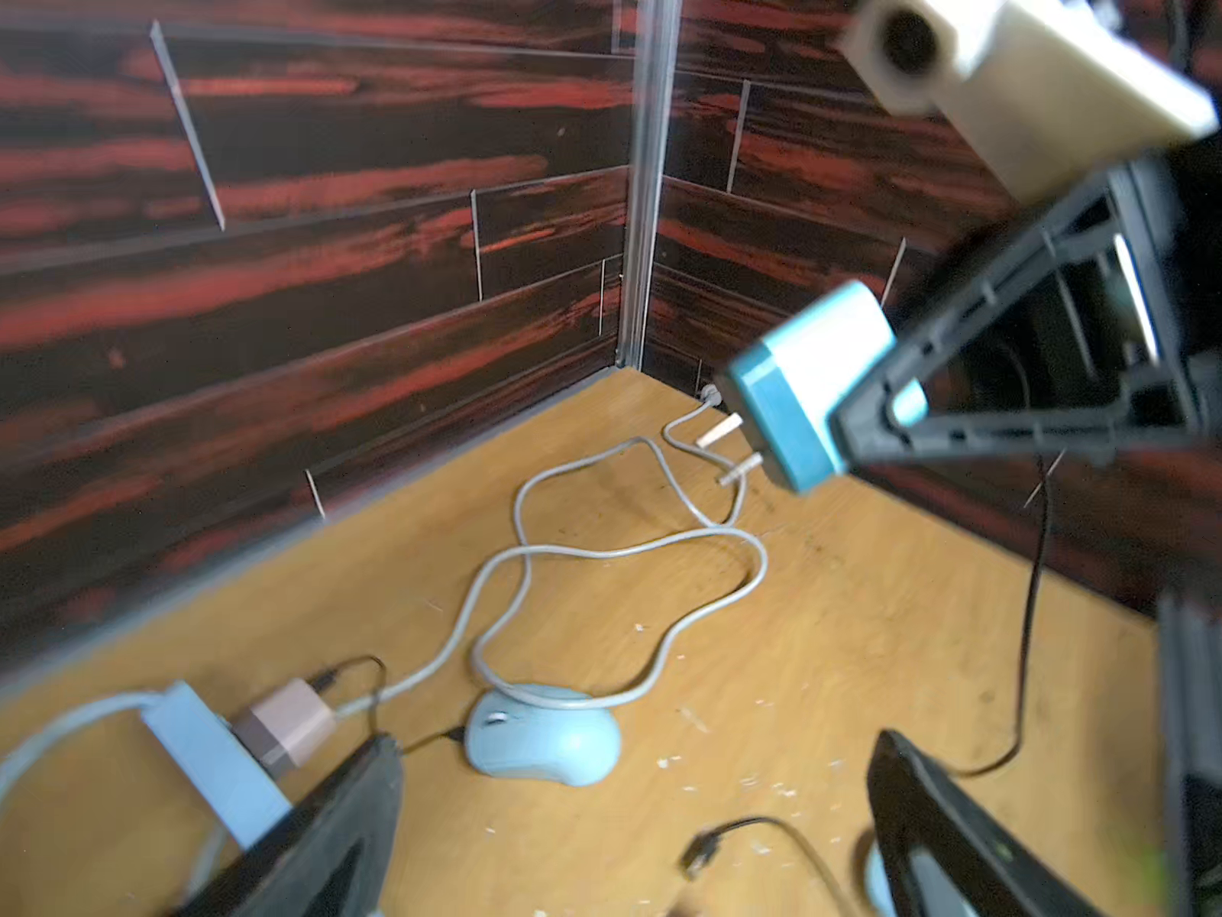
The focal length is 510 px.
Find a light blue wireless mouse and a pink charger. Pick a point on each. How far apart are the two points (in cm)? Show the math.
Light blue wireless mouse: at (541, 744), depth ≈ 34.7 cm
Pink charger: at (286, 728), depth ≈ 33.2 cm
Gap across the image ≈ 16.4 cm
Depth gap = 34.7 - 33.2 = 1.5 cm
Total distance = √(gap across the image² + depth gap²) = √(16.4² + 1.5²) = 16.5 cm
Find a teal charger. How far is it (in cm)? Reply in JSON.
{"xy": [801, 387], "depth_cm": 13.4}
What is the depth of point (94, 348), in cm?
34.5
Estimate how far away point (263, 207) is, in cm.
38.7
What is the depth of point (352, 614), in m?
0.450
